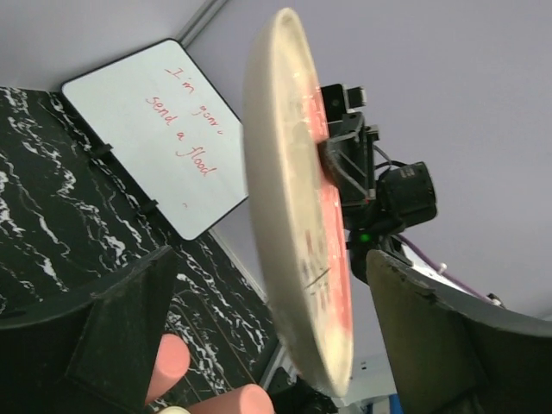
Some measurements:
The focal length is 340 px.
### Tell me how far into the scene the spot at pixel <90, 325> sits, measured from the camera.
around 7.8 centimetres

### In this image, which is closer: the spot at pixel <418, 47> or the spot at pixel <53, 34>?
the spot at pixel <53, 34>

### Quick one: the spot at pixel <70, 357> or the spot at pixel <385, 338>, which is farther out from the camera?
the spot at pixel <385, 338>

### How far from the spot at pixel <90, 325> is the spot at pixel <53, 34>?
around 69.6 centimetres

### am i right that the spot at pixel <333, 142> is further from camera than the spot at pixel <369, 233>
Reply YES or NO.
NO

